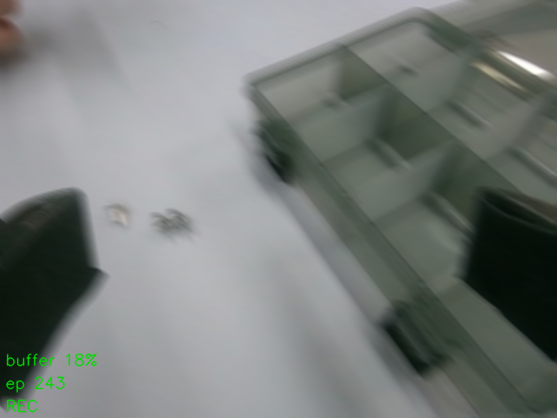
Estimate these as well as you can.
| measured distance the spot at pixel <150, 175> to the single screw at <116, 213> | 0.034 metres. |
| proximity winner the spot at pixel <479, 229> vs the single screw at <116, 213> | The spot at pixel <479, 229>. |
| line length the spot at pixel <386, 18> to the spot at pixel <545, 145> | 0.161 metres. |
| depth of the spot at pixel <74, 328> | 0.182 metres. |
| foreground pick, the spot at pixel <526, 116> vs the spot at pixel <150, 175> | The spot at pixel <526, 116>. |
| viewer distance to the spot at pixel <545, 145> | 0.232 metres. |
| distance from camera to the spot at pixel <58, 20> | 0.345 metres. |
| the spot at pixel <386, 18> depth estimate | 0.317 metres. |
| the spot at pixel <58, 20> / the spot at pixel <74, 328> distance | 0.311 metres. |
